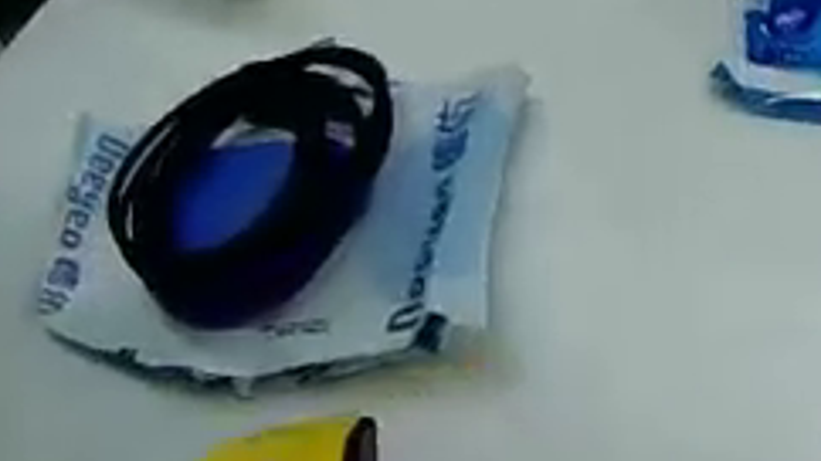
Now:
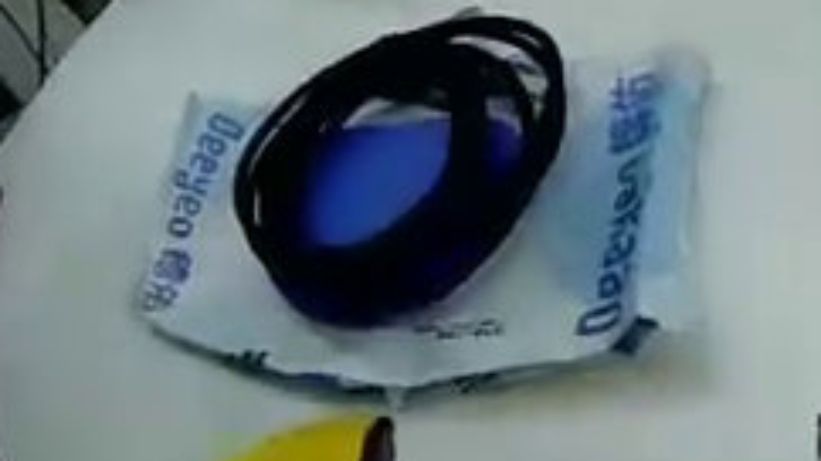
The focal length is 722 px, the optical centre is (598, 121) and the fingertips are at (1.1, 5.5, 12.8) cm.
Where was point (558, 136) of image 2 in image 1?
[382, 155]
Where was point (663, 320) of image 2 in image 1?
[454, 316]
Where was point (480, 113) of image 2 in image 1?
[320, 134]
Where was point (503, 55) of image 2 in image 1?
[346, 82]
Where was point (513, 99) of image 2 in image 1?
[350, 122]
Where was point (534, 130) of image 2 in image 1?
[363, 149]
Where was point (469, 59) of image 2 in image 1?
[318, 85]
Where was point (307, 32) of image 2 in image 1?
[190, 59]
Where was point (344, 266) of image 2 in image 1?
[199, 271]
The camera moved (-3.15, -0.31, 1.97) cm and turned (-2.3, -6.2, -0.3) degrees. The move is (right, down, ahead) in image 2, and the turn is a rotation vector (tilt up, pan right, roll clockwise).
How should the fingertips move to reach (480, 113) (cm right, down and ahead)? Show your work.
Same point in image 1: (320, 134)
Lens distortion: too large to triangulate
Estimated depth ≈ 21.8 cm
Right of the camera = (x - centre x) * depth / focal length = (480 - 598) * 21.8 / 722 = -3.6 cm
Down from the camera = (y - centre y) * depth / focal length = (113 - 121) * 21.8 / 722 = -0.2 cm
Offset = (right, down, depth) - fingertips = (-3.6, -0.2, 21.8) - (1.1, 5.5, 12.8) = (-4.7, -5.7, 9.0) cm
Between the fingers? no
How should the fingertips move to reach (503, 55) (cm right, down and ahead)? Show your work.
Same point in image 1: (346, 82)
Lens distortion: too large to triangulate
Estimated depth ≈ 25.5 cm
Right of the camera = (x - centre x) * depth / focal length = (503 - 598) * 25.5 / 722 = -3.4 cm
Down from the camera = (y - centre y) * depth / focal length = (55 - 121) * 25.5 / 722 = -2.3 cm
Offset = (right, down, depth) - fingertips = (-3.4, -2.3, 25.5) - (1.1, 5.5, 12.8) = (-4.5, -7.8, 12.7) cm
Between the fingers? no
